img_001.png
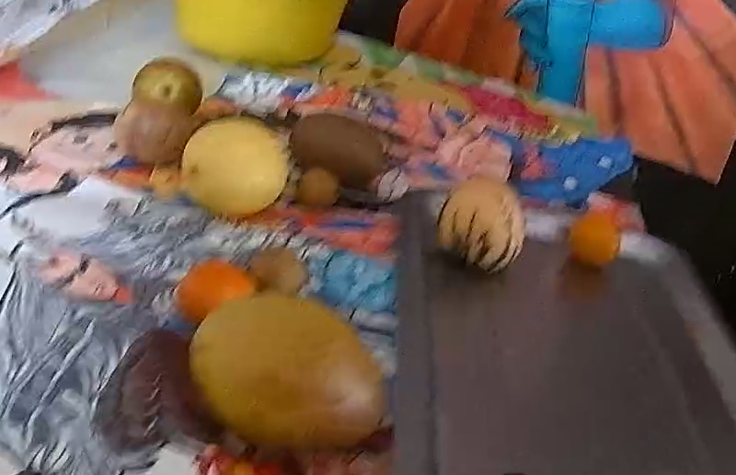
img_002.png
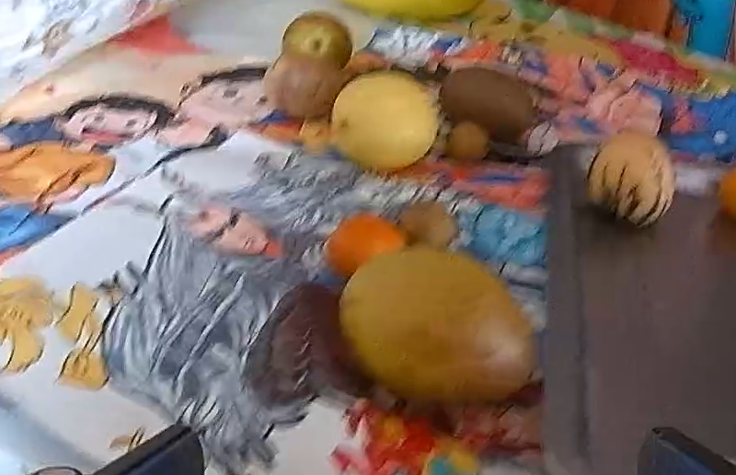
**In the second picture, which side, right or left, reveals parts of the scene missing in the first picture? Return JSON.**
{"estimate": "left"}

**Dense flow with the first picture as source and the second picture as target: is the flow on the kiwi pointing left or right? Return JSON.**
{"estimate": "right"}

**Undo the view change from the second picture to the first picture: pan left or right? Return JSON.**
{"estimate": "left"}

